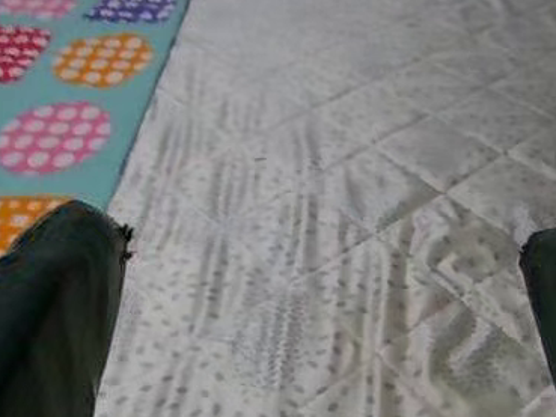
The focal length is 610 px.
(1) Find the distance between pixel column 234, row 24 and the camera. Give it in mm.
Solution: roughly 845 millimetres
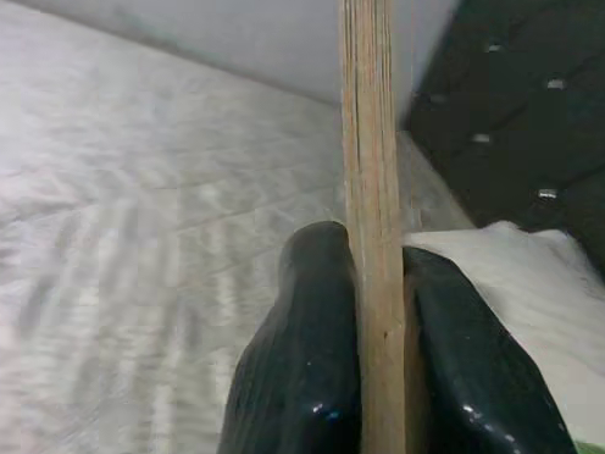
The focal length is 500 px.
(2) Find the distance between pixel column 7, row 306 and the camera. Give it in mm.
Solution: roughly 519 millimetres
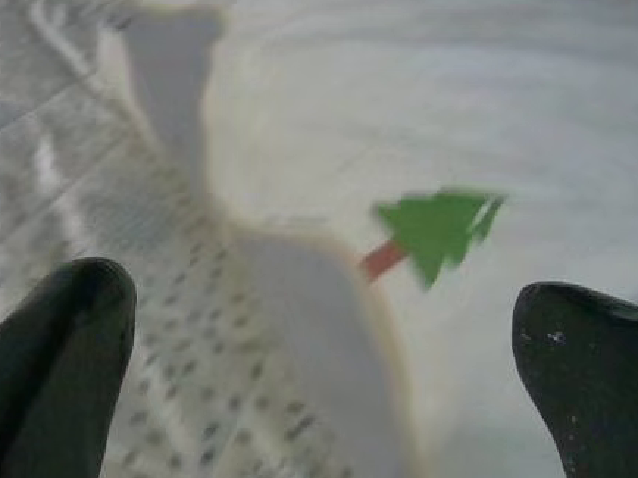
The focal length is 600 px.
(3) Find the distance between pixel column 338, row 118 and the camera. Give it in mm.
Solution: roughly 266 millimetres
